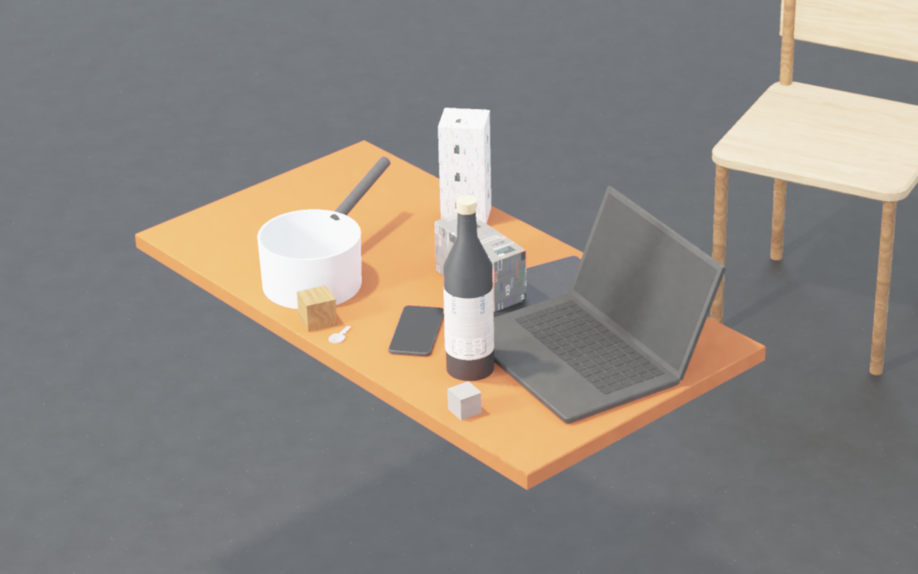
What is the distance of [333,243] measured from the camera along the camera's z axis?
3.977 metres

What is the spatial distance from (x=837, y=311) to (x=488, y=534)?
116.5cm

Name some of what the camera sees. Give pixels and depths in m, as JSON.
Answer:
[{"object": "key", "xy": [338, 336], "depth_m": 3.779}, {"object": "box", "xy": [465, 160], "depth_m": 4.025}]

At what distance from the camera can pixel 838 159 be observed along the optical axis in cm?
505.1

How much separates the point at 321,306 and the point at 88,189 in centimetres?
233.9

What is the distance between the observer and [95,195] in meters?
5.961

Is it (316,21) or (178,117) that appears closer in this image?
(178,117)

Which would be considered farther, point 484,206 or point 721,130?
point 721,130

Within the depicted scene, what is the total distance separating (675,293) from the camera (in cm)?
365.3

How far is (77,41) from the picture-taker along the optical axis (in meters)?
6.774

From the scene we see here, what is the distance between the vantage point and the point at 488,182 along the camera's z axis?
408.7cm

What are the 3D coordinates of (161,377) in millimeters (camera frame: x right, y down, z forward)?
(-660, 202, 5214)

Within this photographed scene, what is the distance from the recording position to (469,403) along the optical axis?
11.692 feet

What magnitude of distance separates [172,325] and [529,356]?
187.6 cm

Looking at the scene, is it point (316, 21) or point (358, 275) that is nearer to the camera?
point (358, 275)

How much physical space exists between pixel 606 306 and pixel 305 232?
0.547 meters

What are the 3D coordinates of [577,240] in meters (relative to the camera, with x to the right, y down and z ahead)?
(0.289, -0.114, 5.709)

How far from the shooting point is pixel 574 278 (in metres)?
3.857
